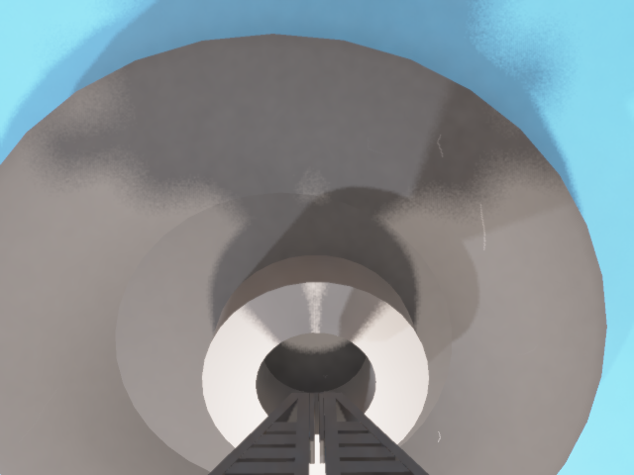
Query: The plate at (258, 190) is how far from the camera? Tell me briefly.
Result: The plate at (258, 190) sits 131 mm from the camera.
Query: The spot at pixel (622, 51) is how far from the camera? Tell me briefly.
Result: The spot at pixel (622, 51) sits 126 mm from the camera.
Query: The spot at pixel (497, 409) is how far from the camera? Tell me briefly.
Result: The spot at pixel (497, 409) sits 148 mm from the camera.
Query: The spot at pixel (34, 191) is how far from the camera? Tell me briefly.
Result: The spot at pixel (34, 191) sits 119 mm from the camera.
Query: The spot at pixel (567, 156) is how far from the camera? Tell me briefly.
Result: The spot at pixel (567, 156) sits 135 mm from the camera.
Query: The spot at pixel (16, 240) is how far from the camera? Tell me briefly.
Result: The spot at pixel (16, 240) sits 124 mm from the camera.
